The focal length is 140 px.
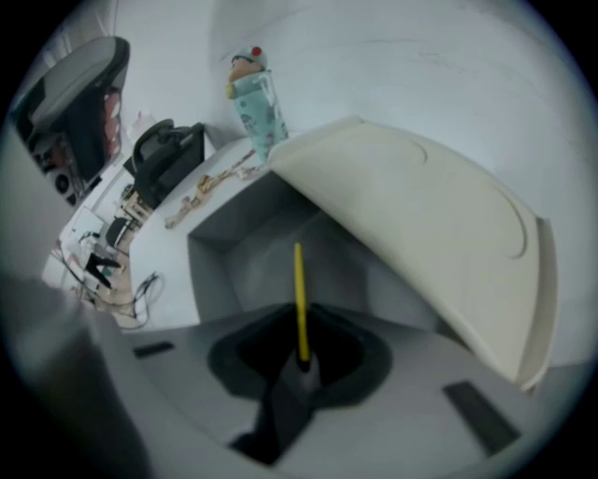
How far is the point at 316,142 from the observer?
0.451 ft

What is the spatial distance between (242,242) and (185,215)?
0.226 m

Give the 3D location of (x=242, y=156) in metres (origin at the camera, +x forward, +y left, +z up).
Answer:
(0.369, 0.180, 0.237)

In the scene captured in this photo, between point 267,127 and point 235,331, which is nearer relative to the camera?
point 235,331

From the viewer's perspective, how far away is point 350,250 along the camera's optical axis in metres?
0.132

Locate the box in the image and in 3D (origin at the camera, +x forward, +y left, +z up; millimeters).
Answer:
[241,255], at (157, 72, -23)

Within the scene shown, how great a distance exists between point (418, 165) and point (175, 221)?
433mm

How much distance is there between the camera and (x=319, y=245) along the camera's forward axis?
0.467 feet

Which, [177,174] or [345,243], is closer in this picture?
[345,243]

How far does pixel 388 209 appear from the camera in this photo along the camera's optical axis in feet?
0.255

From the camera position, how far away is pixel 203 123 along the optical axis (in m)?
0.521

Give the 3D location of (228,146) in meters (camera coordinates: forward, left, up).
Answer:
(0.494, 0.313, 0.378)

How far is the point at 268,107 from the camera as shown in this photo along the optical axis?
0.177 m

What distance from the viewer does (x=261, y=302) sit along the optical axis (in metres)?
0.124

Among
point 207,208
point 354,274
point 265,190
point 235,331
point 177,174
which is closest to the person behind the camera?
point 235,331

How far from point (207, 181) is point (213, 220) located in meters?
0.260

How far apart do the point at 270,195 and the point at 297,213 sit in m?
0.039

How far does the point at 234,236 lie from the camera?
0.508 ft
